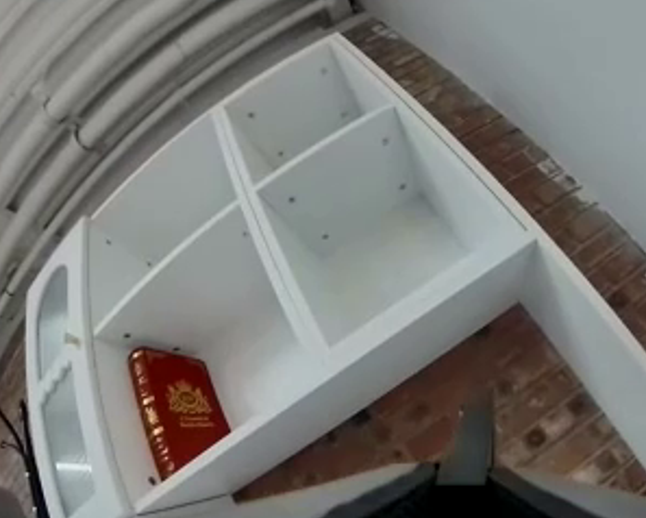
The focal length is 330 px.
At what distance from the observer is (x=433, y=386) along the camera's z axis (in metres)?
0.59

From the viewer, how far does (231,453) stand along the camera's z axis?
431 millimetres

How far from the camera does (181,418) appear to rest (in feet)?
2.02

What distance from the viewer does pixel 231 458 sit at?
1.467 ft

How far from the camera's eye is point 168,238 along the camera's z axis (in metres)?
0.95

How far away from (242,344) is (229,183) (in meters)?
0.41

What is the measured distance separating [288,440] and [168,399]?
0.27 meters

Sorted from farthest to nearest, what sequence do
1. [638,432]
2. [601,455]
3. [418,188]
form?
[418,188] → [601,455] → [638,432]

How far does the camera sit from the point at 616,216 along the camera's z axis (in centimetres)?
53.8

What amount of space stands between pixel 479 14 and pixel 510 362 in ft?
2.67

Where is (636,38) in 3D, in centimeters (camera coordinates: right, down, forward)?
(41.8, -36.9, 30.7)

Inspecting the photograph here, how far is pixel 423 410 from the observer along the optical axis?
0.58 metres

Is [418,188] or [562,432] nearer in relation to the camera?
[562,432]

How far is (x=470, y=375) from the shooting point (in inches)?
22.27

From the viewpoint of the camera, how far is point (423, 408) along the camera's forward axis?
1.916 ft

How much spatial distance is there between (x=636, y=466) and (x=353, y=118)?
1044mm

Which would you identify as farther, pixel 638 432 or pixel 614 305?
pixel 614 305

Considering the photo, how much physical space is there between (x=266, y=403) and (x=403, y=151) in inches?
22.56

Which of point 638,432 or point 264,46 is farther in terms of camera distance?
point 264,46

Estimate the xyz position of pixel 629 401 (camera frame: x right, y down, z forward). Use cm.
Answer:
(38.5, 18.2, 27.2)

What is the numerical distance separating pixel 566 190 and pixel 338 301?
23.30 inches

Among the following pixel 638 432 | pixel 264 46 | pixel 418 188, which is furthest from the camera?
pixel 264 46

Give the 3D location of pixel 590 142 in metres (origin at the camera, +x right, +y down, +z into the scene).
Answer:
(0.523, -0.272, 0.523)
